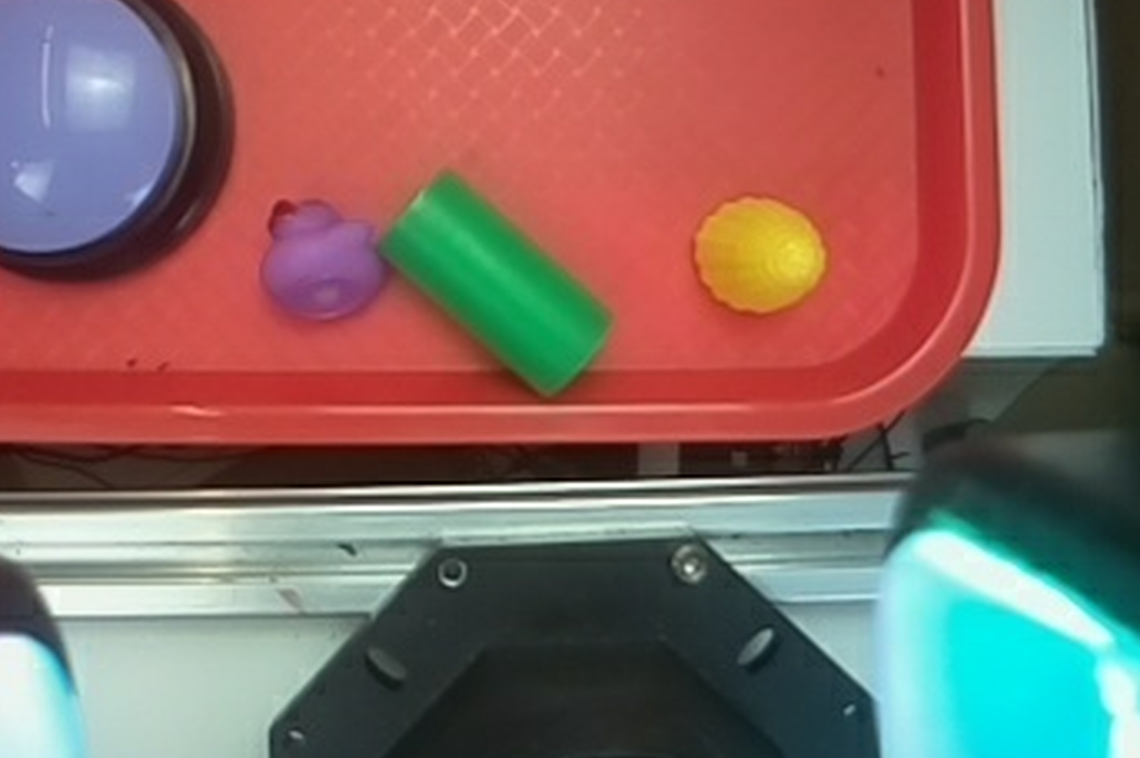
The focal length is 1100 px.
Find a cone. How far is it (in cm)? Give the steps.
Pixel: (759, 254)
Edges: (696, 255), (825, 255)
Apparent span = 825 − 696 = 129 px
True span ≈ 3.4 cm
Distance = focal length × true span ÷ apparent span = 1100 × 3.4 ÷ 129 = 29.0 cm
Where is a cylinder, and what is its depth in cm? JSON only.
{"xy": [503, 284], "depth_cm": 28.1}
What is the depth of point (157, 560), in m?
0.298
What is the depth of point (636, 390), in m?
0.302
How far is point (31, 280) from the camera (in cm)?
30.4
